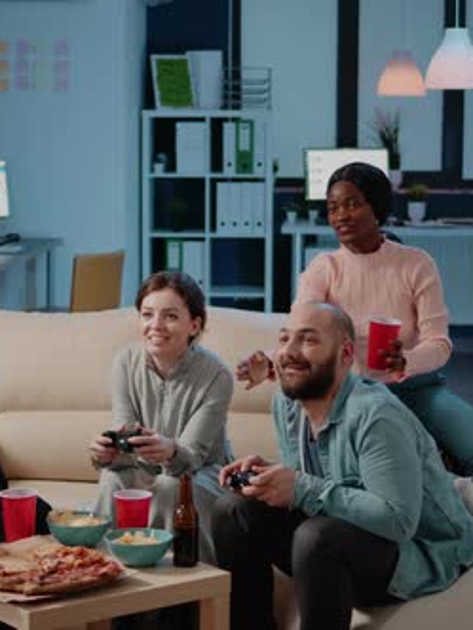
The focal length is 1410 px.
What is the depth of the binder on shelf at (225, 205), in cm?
642.6
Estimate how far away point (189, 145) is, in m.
6.359
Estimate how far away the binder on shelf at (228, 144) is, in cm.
635.9
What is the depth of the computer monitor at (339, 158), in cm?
642.2
